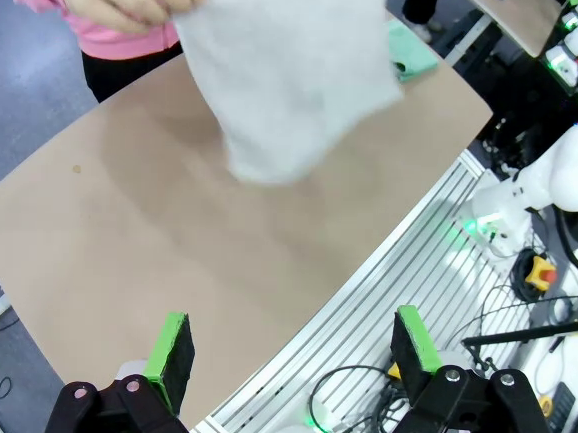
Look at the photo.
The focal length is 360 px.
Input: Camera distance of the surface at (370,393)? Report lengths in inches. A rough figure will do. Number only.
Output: 29
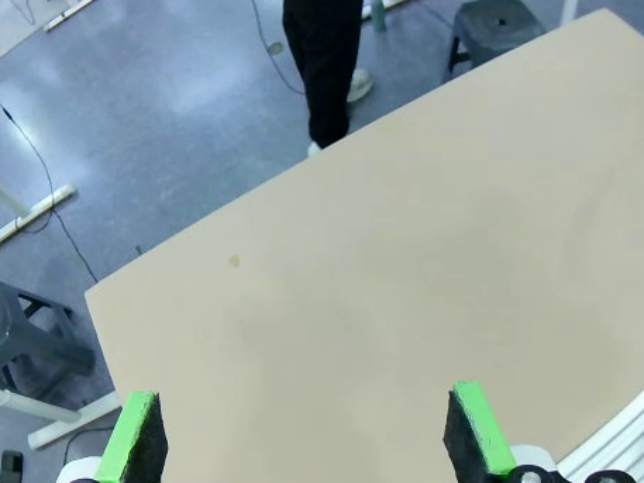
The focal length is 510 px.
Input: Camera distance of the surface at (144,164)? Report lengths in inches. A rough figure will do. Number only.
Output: 83
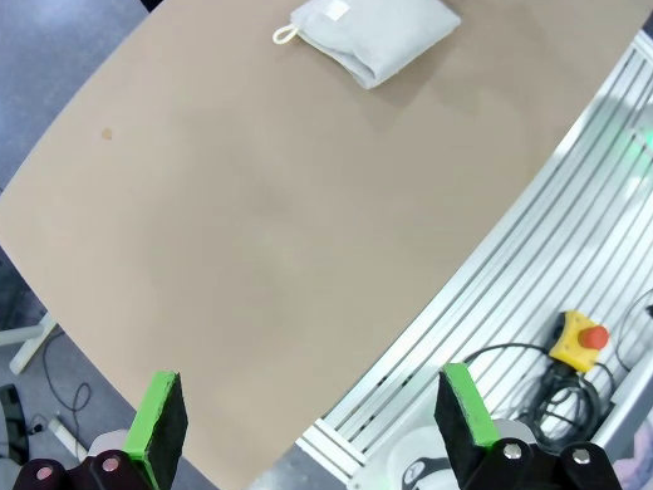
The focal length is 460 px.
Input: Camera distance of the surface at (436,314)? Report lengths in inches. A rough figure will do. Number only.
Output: 28
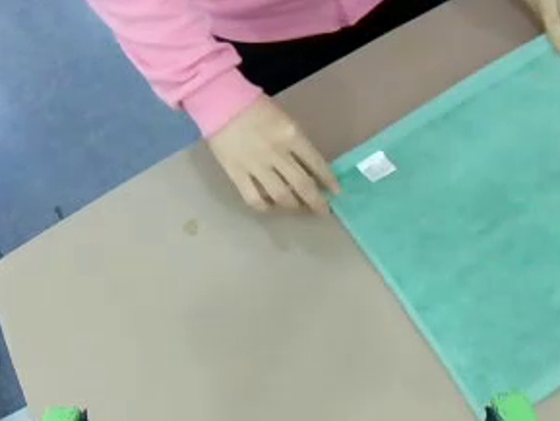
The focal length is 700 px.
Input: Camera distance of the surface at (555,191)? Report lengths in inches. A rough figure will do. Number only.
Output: 28
